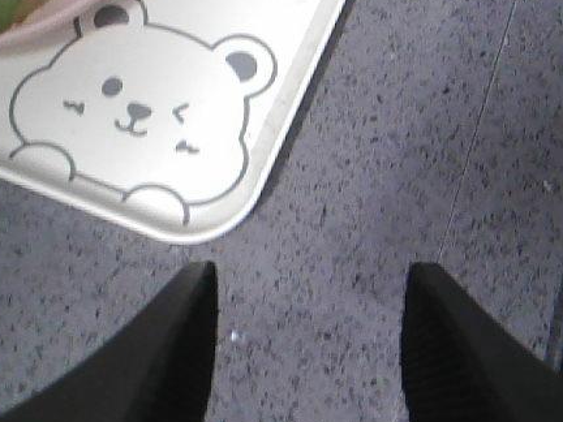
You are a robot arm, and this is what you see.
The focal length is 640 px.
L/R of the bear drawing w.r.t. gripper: Left.
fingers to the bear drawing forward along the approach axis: 0.185 meters.
